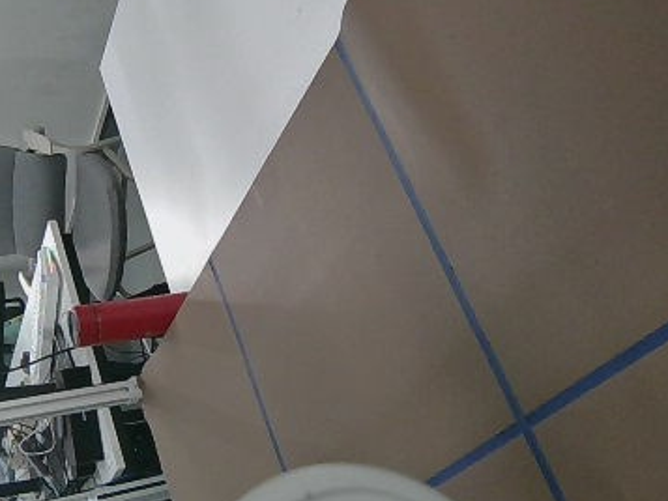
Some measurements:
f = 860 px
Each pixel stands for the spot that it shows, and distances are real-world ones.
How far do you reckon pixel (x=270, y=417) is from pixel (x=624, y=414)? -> 52 cm
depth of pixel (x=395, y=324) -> 80 cm
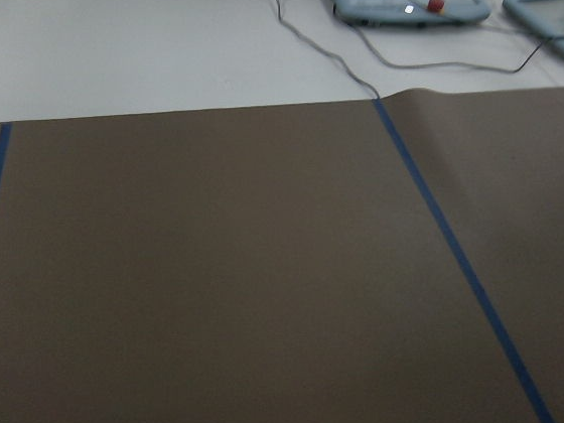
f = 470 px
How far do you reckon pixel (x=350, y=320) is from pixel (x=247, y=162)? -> 21 cm
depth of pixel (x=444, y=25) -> 82 cm
